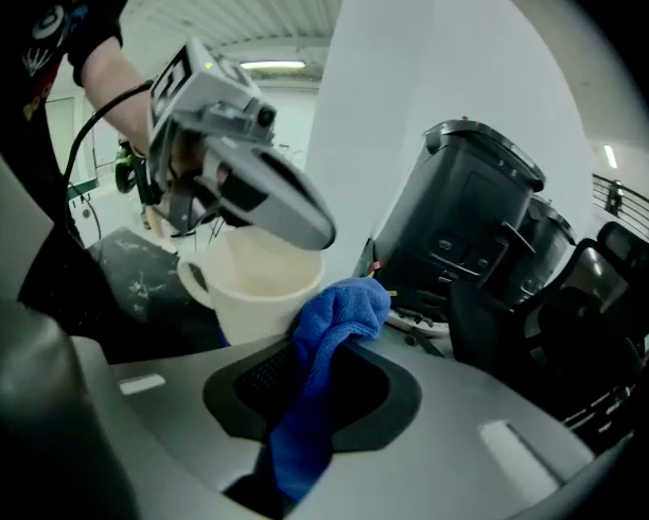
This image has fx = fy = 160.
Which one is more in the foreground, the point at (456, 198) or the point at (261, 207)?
The point at (261, 207).

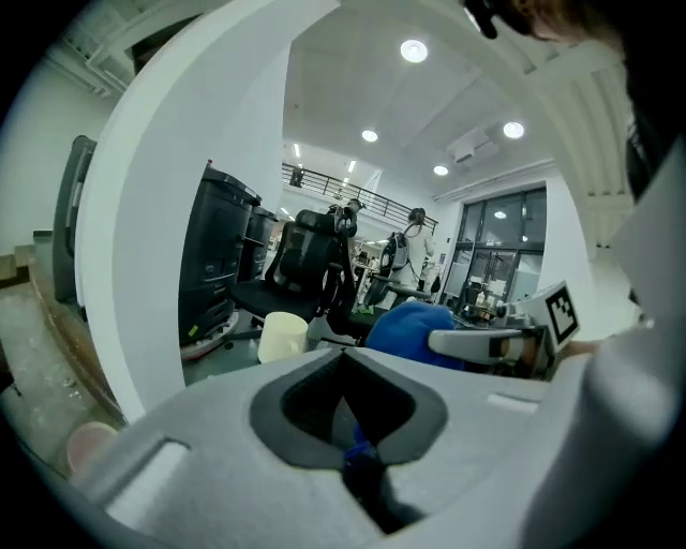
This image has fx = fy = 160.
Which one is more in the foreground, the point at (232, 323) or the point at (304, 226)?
The point at (232, 323).

